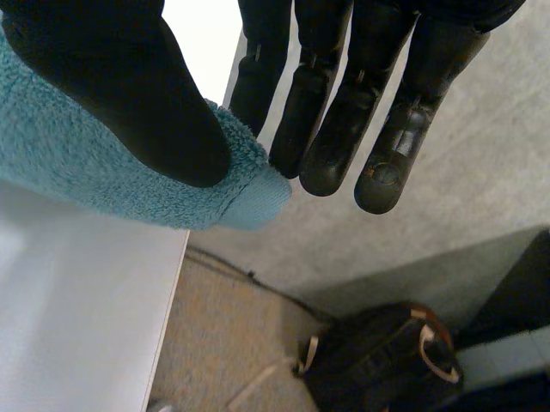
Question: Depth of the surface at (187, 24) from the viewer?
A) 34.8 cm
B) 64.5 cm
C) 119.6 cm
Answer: A) 34.8 cm

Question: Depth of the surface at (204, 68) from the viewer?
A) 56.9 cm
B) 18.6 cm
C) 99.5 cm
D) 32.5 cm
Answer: D) 32.5 cm

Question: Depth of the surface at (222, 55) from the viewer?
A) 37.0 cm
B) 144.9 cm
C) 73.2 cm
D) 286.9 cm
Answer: A) 37.0 cm

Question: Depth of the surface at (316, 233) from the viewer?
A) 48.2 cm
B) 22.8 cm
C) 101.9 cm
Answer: C) 101.9 cm

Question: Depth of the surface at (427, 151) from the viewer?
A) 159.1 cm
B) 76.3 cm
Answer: B) 76.3 cm

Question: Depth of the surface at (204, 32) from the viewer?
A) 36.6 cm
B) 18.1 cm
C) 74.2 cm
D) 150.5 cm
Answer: A) 36.6 cm

